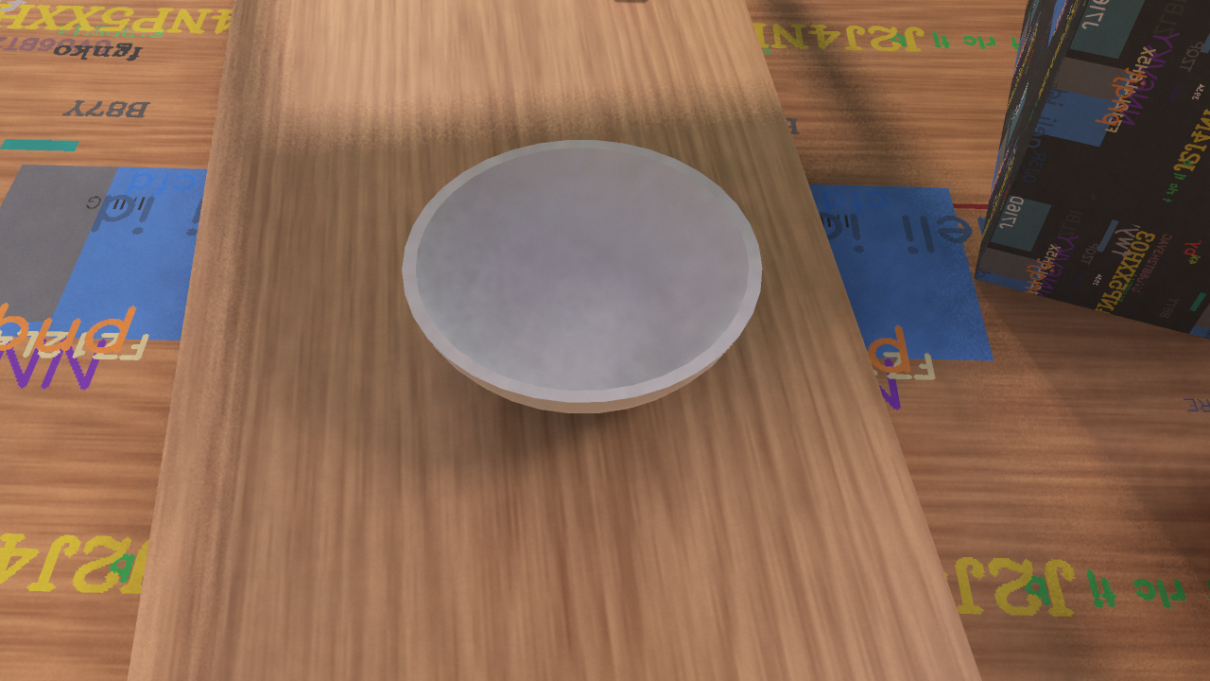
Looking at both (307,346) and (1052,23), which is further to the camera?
(1052,23)

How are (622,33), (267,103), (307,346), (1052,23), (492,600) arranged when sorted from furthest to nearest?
1. (622,33)
2. (267,103)
3. (1052,23)
4. (307,346)
5. (492,600)

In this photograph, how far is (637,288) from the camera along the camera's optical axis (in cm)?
26.8

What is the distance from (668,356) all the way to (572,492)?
40 mm

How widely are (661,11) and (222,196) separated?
5.79 inches

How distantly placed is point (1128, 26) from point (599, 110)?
0.463 feet

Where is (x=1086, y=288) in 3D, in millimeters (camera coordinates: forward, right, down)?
(283, 124, -13)

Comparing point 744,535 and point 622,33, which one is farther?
point 622,33

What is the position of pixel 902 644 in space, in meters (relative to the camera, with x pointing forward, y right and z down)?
(0.215, 0.058, 0.059)

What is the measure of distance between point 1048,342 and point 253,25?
0.818ft

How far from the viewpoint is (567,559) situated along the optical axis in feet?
0.739

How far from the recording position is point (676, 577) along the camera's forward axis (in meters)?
0.223

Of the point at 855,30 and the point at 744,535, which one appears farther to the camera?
the point at 855,30

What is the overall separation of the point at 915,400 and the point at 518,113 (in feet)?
0.448

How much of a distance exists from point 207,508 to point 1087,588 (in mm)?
189

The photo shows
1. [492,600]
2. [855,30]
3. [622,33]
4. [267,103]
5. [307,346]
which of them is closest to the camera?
[492,600]

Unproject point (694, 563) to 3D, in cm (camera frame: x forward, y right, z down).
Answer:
(22.5, 1.8, 4.6)

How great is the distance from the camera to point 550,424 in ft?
0.809

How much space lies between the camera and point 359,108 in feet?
1.034

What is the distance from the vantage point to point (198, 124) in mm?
329

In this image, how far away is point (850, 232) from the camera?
0.305 meters

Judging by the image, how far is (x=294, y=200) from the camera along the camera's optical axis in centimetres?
29.1

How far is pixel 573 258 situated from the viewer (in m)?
0.274
